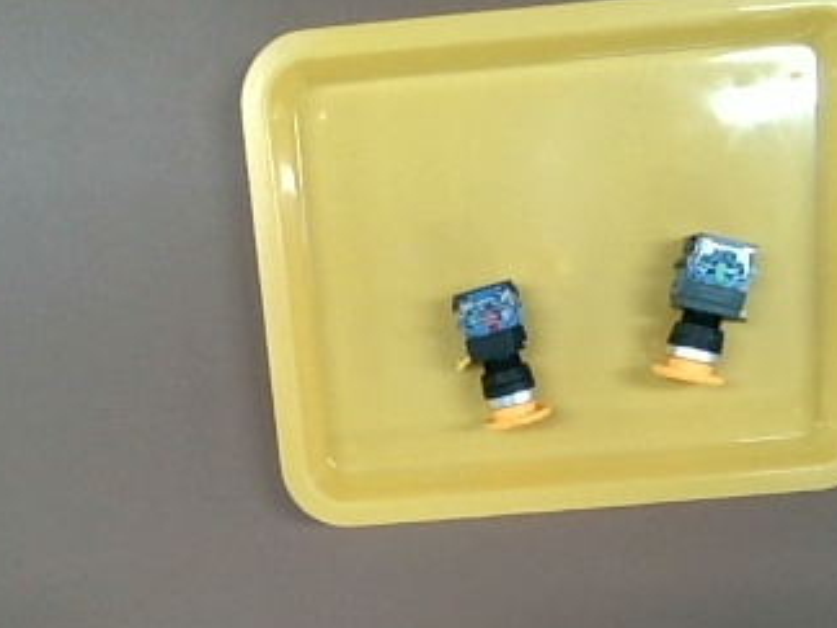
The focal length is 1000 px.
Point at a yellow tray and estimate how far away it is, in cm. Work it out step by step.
Position in the image: (546, 146)
Opposite edges: (558, 5), (605, 504)
Apparent size = √((605 - 558)² + (504 - 5)²) = 501 px
Physical size ≈ 26.5 cm
Depth = focal length · physical size / apparent size = 1000 · 26.5 / 501 = 52.9 cm
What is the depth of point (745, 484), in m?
0.556
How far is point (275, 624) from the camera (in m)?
0.602
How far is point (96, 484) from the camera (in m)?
0.589
